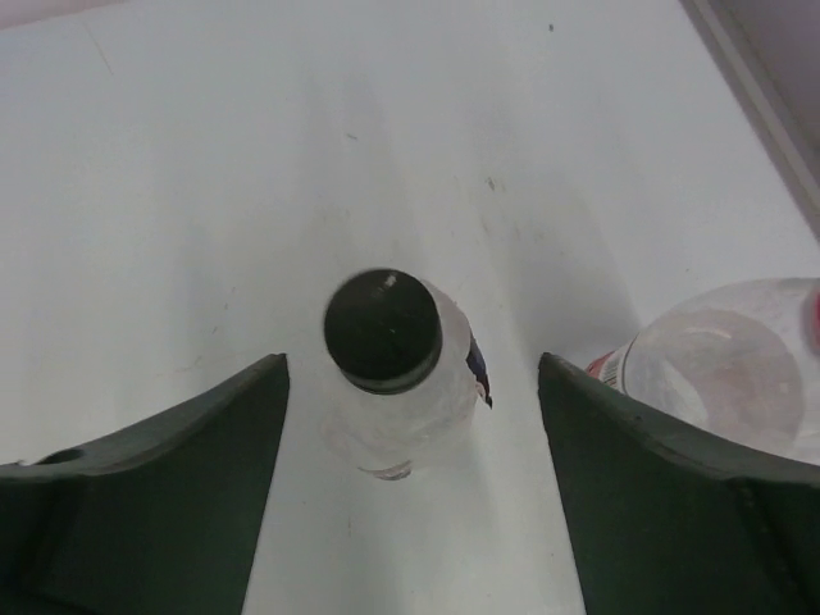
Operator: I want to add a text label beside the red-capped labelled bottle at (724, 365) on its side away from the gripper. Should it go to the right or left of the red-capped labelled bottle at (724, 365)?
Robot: right
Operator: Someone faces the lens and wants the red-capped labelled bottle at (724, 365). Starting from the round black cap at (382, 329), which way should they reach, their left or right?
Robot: left
